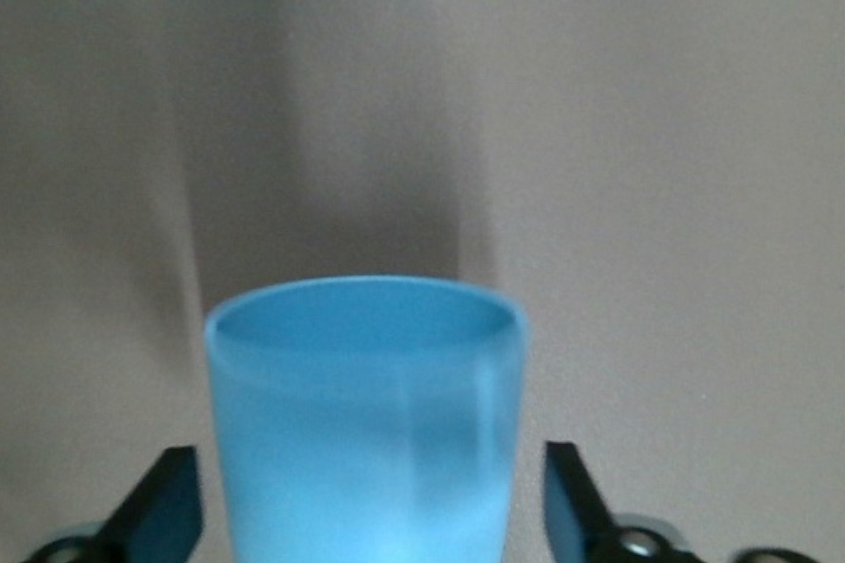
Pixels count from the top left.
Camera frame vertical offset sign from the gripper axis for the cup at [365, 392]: up
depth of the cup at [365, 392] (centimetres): 12.7
